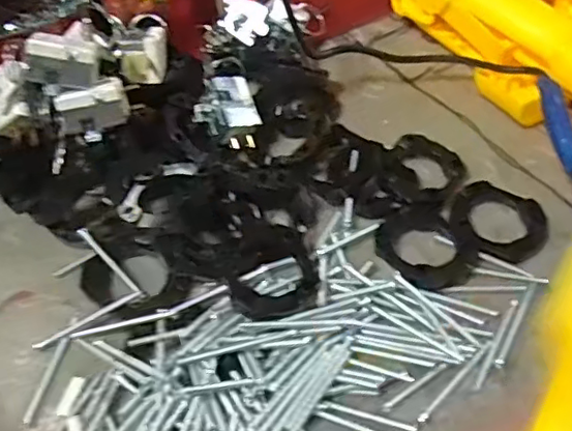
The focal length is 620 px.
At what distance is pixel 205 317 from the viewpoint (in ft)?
1.094

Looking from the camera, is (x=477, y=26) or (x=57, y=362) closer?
(x=57, y=362)

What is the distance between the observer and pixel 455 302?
13.80 inches

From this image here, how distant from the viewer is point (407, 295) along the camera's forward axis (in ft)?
1.143

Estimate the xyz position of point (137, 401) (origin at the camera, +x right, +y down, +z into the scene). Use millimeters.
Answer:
(-73, 91, 308)

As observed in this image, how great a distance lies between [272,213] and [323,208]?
33 mm

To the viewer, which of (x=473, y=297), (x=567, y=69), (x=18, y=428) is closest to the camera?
(x=18, y=428)

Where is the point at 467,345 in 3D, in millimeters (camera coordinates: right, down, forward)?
(97, 70, 331)

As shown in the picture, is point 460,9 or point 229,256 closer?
point 229,256

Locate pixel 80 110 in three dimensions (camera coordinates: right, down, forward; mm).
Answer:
(-127, -65, 385)

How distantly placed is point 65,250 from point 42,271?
0.018 meters

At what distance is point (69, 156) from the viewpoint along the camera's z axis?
15.04 inches

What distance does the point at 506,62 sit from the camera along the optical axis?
0.448 m

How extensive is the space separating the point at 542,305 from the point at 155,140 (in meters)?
0.258

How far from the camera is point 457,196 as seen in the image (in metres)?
0.395

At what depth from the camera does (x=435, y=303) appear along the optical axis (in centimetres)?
34.8

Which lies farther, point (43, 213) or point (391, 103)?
point (391, 103)

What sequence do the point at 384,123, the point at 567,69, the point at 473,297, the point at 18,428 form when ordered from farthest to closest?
the point at 384,123 → the point at 567,69 → the point at 473,297 → the point at 18,428

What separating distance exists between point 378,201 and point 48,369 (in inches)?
8.50

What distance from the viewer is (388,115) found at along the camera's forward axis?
1.498 ft

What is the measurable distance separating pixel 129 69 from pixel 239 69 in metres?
0.072

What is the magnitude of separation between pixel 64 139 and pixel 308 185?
6.19 inches

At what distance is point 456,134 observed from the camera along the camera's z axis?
0.446 m
